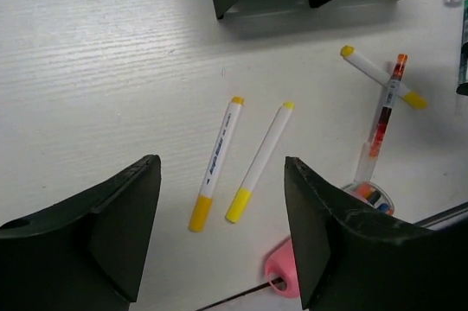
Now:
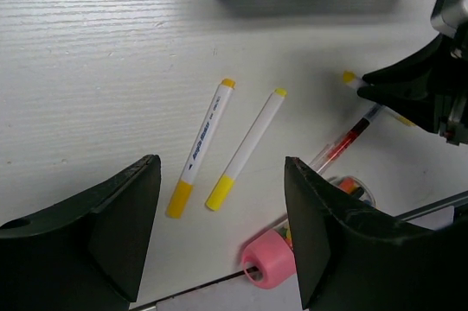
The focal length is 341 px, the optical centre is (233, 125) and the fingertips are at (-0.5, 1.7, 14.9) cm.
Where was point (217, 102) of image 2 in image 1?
[229, 119]
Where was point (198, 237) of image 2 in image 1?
[221, 249]
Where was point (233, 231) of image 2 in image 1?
[255, 243]
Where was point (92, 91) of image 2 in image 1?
[113, 117]
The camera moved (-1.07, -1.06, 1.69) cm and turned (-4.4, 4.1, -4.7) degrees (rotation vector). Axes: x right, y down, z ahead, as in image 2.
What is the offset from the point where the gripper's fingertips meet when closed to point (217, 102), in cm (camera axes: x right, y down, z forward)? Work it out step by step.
Match in image 1: (229, 119)
Lens distortion: small
With the camera's turn undone = (229, 119) rotated by (4.4, -4.1, 4.7) degrees = (206, 91)
Parallax in x = 206 − 217 = -11 px
Pixels from centre = 206 − 233 = -27 px
Depth = (focal length × move right − pixels from centre × move ahead) ÷ parallax = (341 × (-1.07) − (-27) × 1.69) ÷ (-11) = (-364.87 − (-45.63)) ÷ (-11) = -319.24 ÷ (-11) = 29.0 cm
Right of the camera = (x − centre x) × depth ÷ focal length = (217 − 233) × 29.0 ÷ 341 = -1.4 cm
Down from the camera = (y − centre y) × depth ÷ focal length = (102 − 125) × 29.0 ÷ 341 = -2.0 cm
Offset = (right, down, depth) − fingertips = (-1.4, -2.0, 29.0) − (-0.5, 1.7, 14.9) = (-0.9, -3.7, 14.1) cm
Between the fingers? no
